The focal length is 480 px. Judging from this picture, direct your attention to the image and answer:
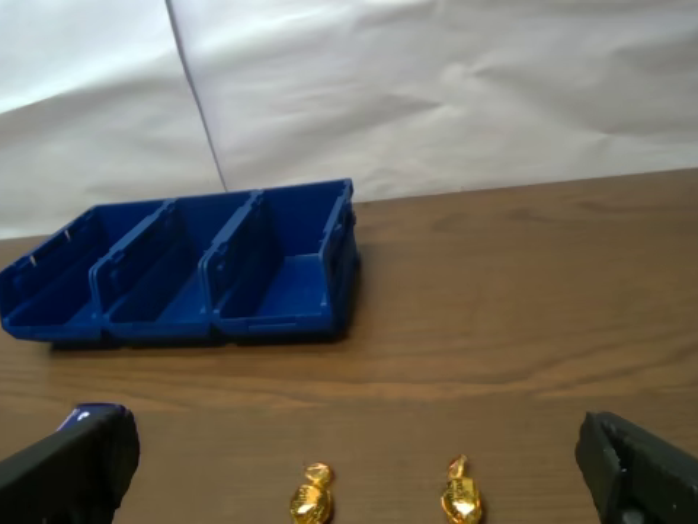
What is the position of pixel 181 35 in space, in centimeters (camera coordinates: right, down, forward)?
(-18.8, -25.4, 54.0)

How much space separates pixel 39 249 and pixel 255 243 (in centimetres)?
20.0

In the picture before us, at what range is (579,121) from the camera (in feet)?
1.742

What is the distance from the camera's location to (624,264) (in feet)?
1.354

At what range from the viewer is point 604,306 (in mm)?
370

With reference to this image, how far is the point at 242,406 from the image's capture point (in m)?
0.343

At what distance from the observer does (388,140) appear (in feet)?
1.859

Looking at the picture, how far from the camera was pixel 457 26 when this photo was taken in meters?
0.496

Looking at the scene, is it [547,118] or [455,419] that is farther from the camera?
[547,118]

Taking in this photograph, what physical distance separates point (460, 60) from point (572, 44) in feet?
0.381

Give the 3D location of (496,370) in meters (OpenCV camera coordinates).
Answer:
(0.104, 0.076, 0.331)

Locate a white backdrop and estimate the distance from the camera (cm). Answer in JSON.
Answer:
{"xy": [483, 88], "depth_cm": 52.4}

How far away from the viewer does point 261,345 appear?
39.9 centimetres

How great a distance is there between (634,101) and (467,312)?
1.086 ft

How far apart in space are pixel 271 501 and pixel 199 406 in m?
0.105

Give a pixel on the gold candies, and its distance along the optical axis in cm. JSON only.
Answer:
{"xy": [314, 494], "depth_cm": 25.5}

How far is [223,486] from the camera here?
0.943 ft

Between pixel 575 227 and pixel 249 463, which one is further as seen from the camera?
pixel 575 227

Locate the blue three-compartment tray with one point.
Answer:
[191, 270]

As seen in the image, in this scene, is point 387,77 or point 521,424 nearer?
point 521,424
